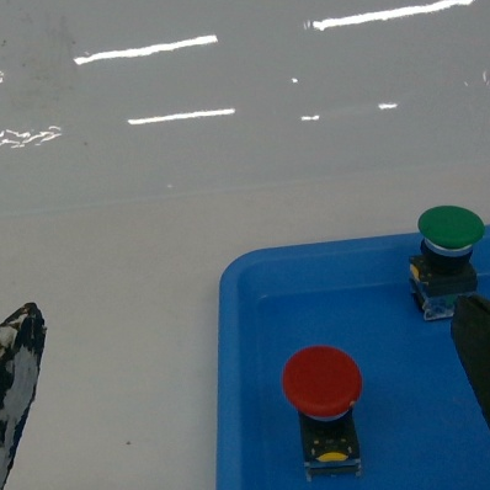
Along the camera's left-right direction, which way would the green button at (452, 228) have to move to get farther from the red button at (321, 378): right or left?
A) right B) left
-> A)
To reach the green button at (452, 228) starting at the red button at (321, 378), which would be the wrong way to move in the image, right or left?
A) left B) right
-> A)
